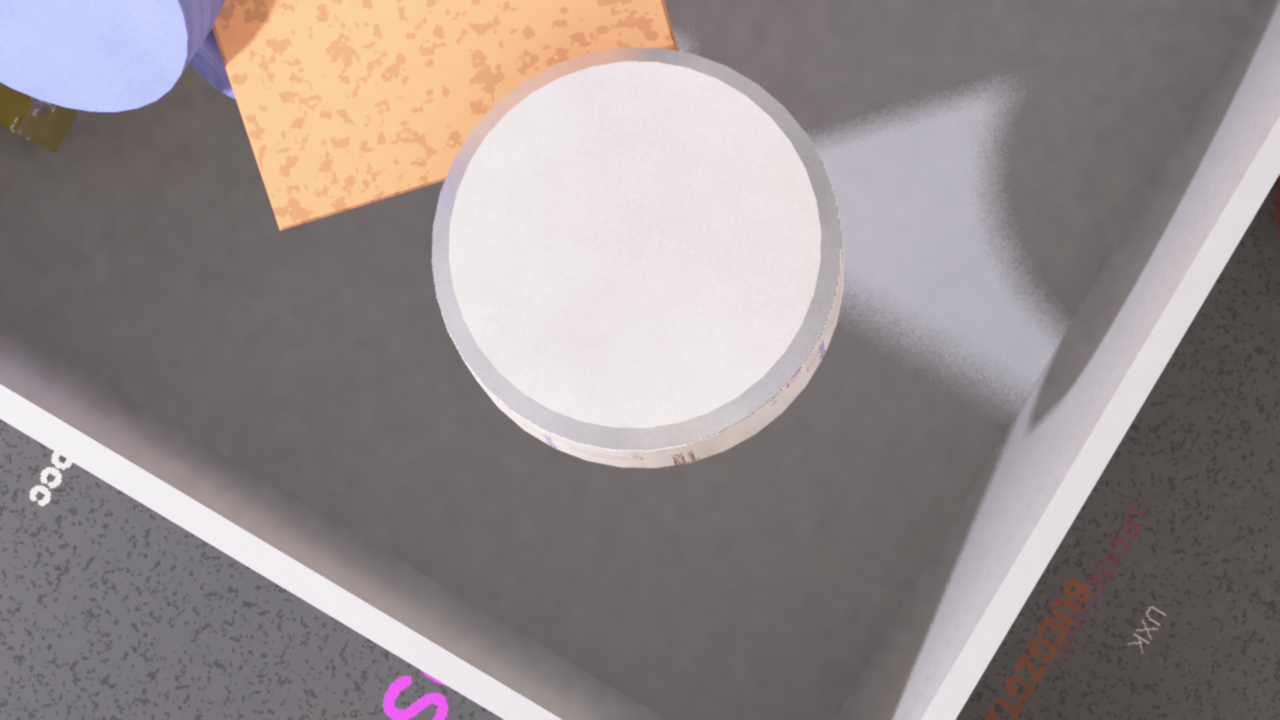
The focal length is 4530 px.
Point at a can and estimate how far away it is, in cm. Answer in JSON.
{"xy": [639, 257], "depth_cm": 93.2}
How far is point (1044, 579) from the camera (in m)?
1.118
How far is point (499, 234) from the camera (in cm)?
93.4
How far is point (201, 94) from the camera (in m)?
1.117
